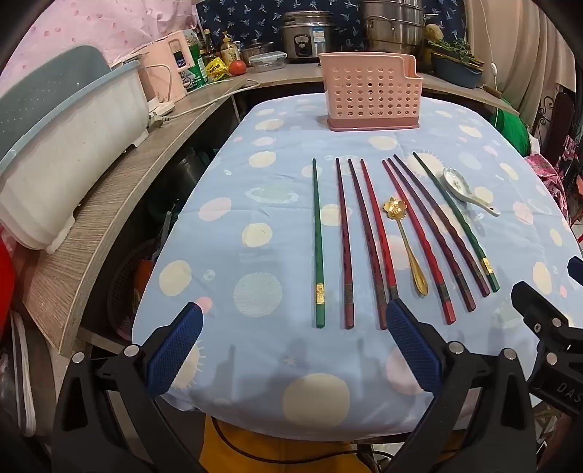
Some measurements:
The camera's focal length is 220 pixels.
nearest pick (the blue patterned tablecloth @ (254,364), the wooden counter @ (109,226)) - the blue patterned tablecloth
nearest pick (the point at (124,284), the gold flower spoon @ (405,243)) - the gold flower spoon @ (405,243)
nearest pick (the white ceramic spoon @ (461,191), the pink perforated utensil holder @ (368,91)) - the white ceramic spoon
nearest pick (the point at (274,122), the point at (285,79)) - the point at (274,122)
